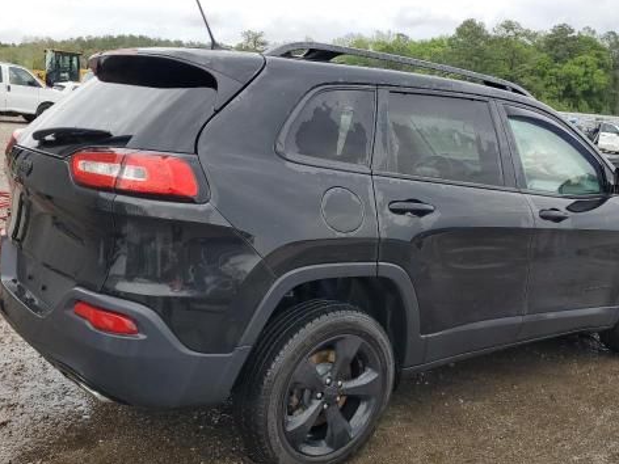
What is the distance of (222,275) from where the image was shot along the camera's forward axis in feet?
8.11

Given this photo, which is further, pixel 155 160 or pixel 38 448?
pixel 38 448

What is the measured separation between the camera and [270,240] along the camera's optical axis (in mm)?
2546

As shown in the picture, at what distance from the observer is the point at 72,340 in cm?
251

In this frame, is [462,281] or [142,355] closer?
[142,355]

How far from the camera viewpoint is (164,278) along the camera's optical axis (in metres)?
2.41

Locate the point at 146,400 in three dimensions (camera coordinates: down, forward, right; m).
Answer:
(0.62, 2.49, -0.60)

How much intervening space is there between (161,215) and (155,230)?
0.19 feet

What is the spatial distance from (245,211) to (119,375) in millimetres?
747

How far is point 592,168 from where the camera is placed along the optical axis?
4001 millimetres

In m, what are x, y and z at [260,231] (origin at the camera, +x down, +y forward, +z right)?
(0.00, 2.53, -0.18)

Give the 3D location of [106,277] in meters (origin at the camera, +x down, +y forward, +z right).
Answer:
(0.16, 2.44, -0.73)

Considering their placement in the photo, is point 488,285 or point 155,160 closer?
point 155,160

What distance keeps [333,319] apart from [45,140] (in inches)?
54.9

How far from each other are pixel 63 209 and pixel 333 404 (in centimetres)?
136

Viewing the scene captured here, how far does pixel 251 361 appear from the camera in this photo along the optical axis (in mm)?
2691

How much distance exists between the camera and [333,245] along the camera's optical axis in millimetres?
2715

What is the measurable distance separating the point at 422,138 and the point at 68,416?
2.20 m

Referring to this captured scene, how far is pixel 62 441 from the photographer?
10.2ft

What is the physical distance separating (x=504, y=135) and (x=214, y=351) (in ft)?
6.43

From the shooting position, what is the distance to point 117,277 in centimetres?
242
